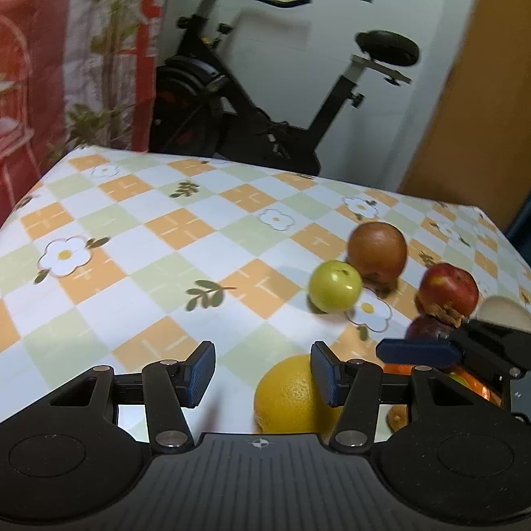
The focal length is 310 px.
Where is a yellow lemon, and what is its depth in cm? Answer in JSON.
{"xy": [288, 404], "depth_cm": 14.3}
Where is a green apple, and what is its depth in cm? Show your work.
Location: (333, 284)
Edge pixels: (322, 311), (346, 263)
Span in the image = √((346 - 322)² + (311 - 263)²) = 54 px
True span ≈ 4.4 cm
Distance from the camera = focal length × true span / span in the image = 310 × 4.4 / 54 = 25.3 cm
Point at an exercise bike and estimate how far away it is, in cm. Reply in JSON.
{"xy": [190, 122], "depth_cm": 100.8}
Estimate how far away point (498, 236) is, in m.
0.51
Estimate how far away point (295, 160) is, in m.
1.02
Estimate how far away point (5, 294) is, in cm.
19.5
